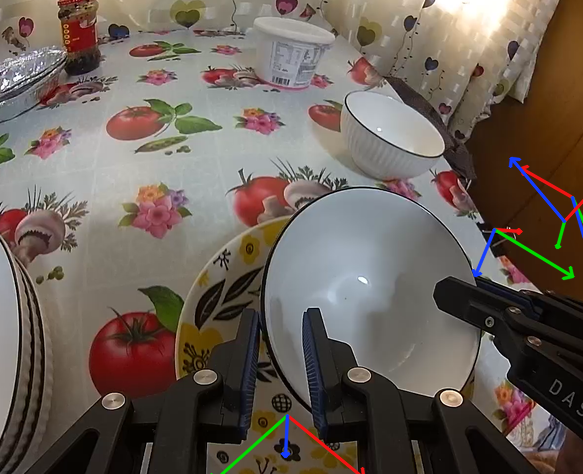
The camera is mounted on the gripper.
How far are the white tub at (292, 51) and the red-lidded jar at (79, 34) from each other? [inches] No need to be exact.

13 inches.

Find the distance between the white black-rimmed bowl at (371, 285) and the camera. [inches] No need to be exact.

7 inches.

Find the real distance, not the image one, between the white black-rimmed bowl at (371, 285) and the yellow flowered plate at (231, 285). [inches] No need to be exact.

3 inches.

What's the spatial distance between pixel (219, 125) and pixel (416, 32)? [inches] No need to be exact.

27 inches.

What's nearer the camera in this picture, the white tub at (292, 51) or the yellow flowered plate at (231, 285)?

The yellow flowered plate.

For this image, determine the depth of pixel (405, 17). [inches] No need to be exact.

21 inches.

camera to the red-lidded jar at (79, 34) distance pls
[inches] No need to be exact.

11 inches.

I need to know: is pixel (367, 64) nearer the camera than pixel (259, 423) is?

Nope.

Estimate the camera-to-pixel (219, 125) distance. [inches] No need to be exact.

12 inches.

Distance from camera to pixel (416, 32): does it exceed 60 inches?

Nope.

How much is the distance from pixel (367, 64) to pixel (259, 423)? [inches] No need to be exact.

21 inches.

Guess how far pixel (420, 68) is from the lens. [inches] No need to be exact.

30 inches.

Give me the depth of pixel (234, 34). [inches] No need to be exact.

21 inches.

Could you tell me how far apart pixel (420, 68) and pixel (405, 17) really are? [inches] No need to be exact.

9 inches.

